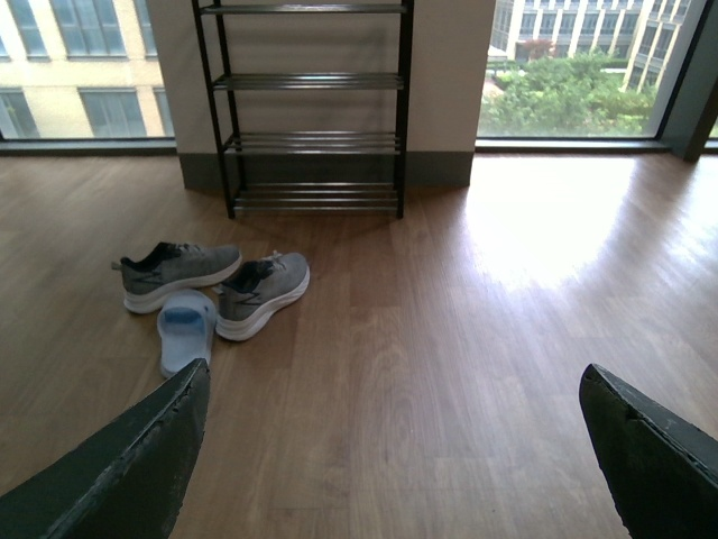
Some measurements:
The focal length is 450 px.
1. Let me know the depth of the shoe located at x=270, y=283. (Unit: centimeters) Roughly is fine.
86 cm.
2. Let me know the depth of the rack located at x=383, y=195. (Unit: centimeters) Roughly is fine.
138 cm.
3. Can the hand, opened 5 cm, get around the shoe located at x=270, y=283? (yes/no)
No.
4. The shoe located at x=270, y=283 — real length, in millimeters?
224 mm.
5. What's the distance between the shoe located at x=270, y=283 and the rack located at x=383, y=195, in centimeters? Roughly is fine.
63 cm.
